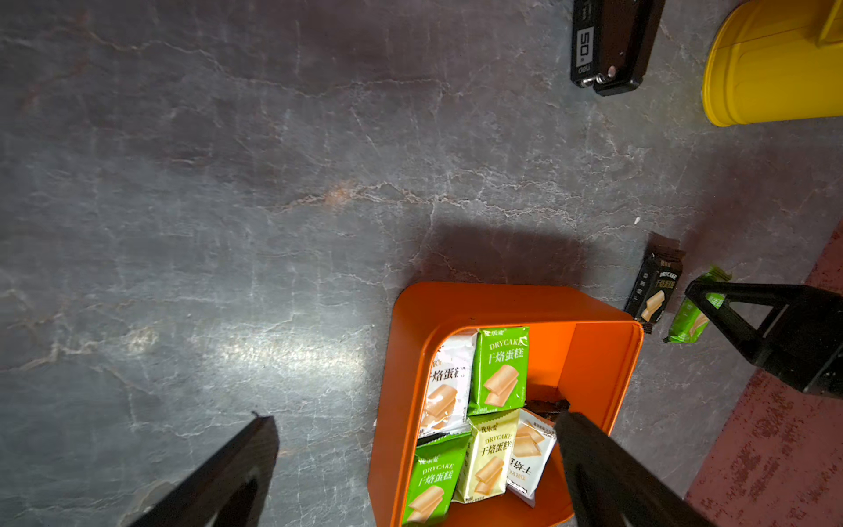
what's the side-to-side gap from the fingers to the green packet at <498, 372>
[cm]
right 5.9 centimeters
What horizontal-and-vertical displacement aligns the gripper with the yellow pen bucket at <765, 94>, in cm?
right 26.9 centimeters; up 9.3 centimeters
how far is the black packet at <660, 273> off the gripper centerline, left or right, in cm?
right 23.6 centimeters
